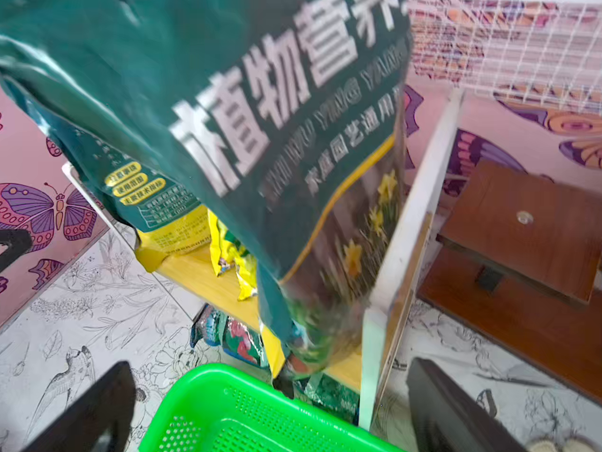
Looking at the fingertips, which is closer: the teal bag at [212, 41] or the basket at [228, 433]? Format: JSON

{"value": "teal bag"}

